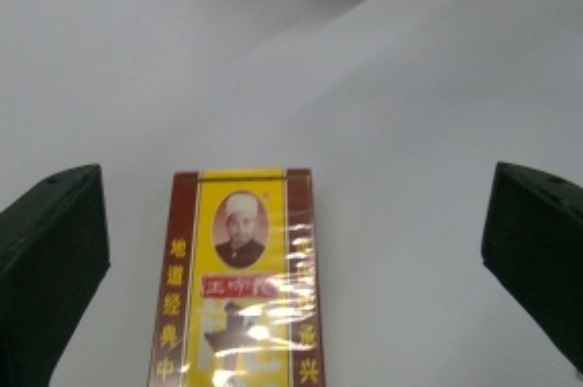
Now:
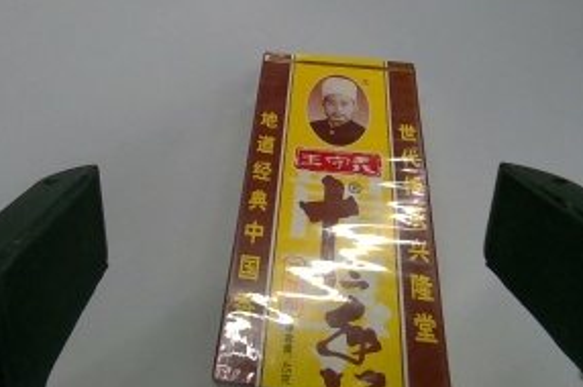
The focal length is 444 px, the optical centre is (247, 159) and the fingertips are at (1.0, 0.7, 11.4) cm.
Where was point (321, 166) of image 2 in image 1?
[224, 292]
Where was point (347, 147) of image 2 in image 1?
[247, 269]
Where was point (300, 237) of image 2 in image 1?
[205, 369]
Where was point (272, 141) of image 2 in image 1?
[180, 271]
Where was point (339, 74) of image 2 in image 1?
[242, 189]
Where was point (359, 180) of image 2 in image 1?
[258, 302]
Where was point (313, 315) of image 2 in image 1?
out of view
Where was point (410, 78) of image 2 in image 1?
[307, 185]
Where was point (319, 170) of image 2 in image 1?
[222, 297]
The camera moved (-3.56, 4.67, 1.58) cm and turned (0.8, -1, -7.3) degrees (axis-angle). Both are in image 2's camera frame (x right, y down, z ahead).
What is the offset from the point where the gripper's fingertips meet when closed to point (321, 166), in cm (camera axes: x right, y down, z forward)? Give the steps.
In image 1: (224, 292)
Lens distortion: small
Without the rotation = (224, 292) rotated by (-0.8, 1, 7.3) degrees = (215, 295)
Parallax in y = 295 − 166 = 129 px
Pixels from centre = 295 − 159 = 136 px
Depth = (focal length × move down − pixels from centre × move ahead) ÷ parallax = (444 × 4.67 − 136 × 1.58) ÷ 129 = (2073.48 − 214.88) ÷ 129 = 1858.6 ÷ 129 = 14.4 cm
Right of the camera = (x − centre x) × depth ÷ focal length = (321 − 247) × 14.4 ÷ 444 = 2.4 cm
Down from the camera = (y − centre y) × depth ÷ focal length = (166 − 159) × 14.4 ÷ 444 = 0.2 cm
Offset = (right, down, depth) − fingertips = (2.4, 0.2, 14.4) − (1.0, 0.7, 11.4) = (1.4, -0.5, 3.0) cm
Between the fingers? no
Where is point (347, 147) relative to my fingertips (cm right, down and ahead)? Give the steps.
In image 1: (247, 269)
Lens distortion: small
Without the rotation = (247, 269) rotated by (-0.8, 1, 7.3) degrees = (240, 275)
Parallax in y = 275 − 147 = 128 px
Pixels from centre = 275 − 159 = 116 px
Depth = (focal length × move down − pixels from centre × move ahead) ÷ parallax = (444 × 4.67 − 116 × 1.58) ÷ 128 = (2073.48 − 183.28) ÷ 128 = 1890.2 ÷ 128 = 14.8 cm
Right of the camera = (x − centre x) × depth ÷ focal length = (347 − 247) × 14.8 ÷ 444 = 3.3 cm
Down from the camera = (y − centre y) × depth ÷ focal length = (147 − 159) × 14.8 ÷ 444 = -0.4 cm
Offset = (right, down, depth) − fingertips = (3.3, -0.4, 14.8) − (1.0, 0.7, 11.4) = (2.3, -1.1, 3.4) cm
Between the fingers? no
